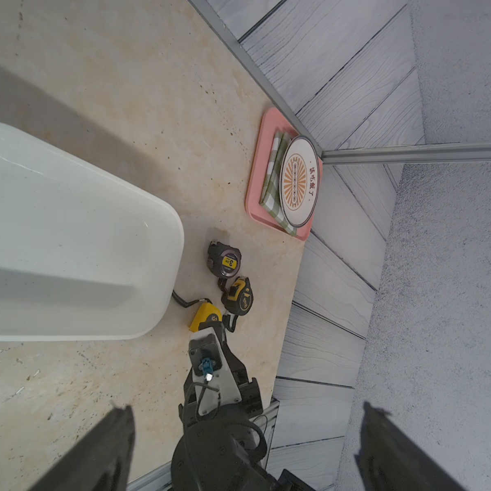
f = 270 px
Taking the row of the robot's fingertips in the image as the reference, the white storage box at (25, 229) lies above it.
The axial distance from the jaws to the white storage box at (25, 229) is 21 centimeters.
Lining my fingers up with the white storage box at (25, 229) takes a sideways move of 22 centimeters to the left.
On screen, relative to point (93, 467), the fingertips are higher.
